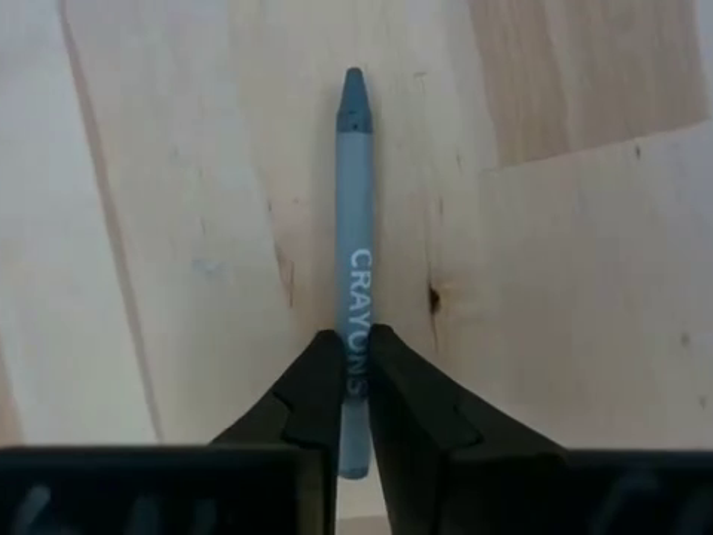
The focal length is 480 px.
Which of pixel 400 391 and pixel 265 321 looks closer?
pixel 400 391

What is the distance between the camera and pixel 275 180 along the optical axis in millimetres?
95

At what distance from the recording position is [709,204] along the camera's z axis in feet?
0.274

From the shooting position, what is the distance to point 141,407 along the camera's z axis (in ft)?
0.356

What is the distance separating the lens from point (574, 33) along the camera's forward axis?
0.082m

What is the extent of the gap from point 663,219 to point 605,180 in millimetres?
11

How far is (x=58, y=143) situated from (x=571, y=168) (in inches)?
4.11

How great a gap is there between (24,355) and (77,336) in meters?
0.018

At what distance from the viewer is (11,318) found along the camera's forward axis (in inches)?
4.37

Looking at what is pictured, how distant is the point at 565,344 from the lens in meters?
0.091

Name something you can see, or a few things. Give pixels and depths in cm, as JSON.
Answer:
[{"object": "blue-grey crayon", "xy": [351, 253], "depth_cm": 9.2}]

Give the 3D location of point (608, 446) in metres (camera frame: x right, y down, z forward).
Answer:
(0.046, 0.033, 0.093)

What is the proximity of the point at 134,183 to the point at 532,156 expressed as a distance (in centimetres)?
7.9

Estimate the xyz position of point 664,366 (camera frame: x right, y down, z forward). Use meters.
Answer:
(0.054, 0.017, 0.089)

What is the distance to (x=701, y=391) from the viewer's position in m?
0.088

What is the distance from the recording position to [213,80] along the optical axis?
0.306 ft
